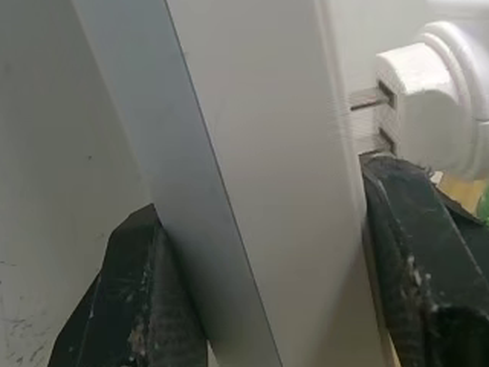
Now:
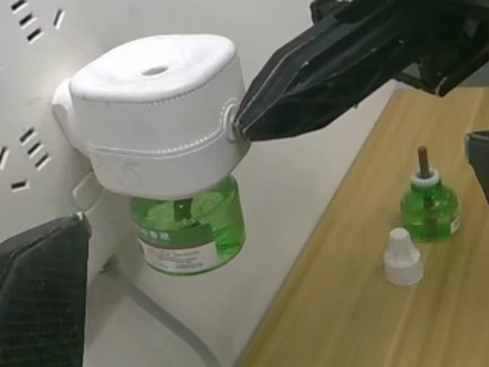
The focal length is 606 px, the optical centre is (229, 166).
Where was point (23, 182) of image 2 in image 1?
hidden
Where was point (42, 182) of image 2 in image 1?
hidden
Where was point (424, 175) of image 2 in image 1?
out of view
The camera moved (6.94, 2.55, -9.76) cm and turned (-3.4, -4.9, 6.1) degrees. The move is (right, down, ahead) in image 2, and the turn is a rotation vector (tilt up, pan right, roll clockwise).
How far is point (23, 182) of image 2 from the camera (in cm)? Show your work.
In image 1: hidden, so can't triangulate
Depth by eye ≈ 23.1 cm
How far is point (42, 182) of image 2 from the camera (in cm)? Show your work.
In image 1: hidden, so can't triangulate
Depth by eye ≈ 23.8 cm
